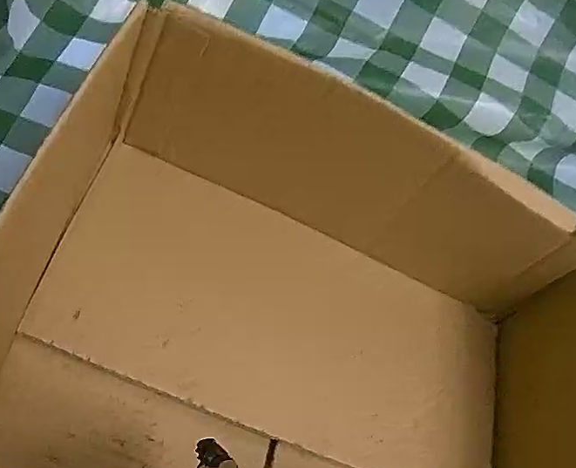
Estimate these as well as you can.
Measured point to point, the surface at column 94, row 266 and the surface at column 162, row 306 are 1.6 inches apart.
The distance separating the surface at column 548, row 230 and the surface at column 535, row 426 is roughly 4.2 inches.
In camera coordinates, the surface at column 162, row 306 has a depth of 12.5 inches.
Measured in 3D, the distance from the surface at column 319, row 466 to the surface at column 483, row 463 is 4.1 inches.
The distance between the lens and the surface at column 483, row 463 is 13.5 inches.
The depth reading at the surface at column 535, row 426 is 13.0 inches.
